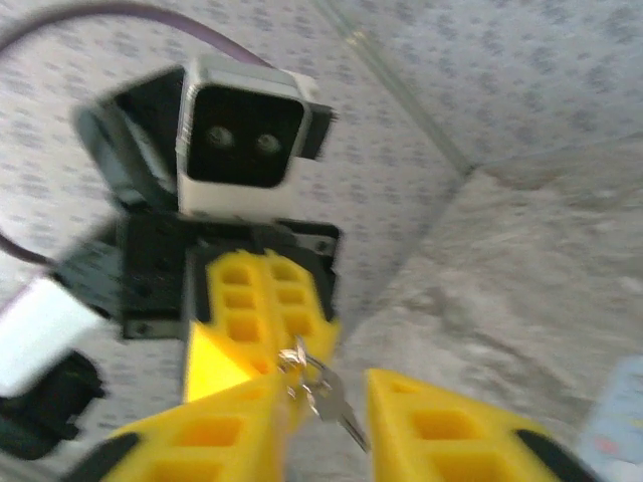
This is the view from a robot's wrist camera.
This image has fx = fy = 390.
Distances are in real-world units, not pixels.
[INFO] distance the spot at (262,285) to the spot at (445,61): 73 centimeters.
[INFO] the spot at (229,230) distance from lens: 16 centimeters.
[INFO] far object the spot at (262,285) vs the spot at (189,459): The spot at (262,285).
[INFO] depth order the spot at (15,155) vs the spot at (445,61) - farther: The spot at (445,61).
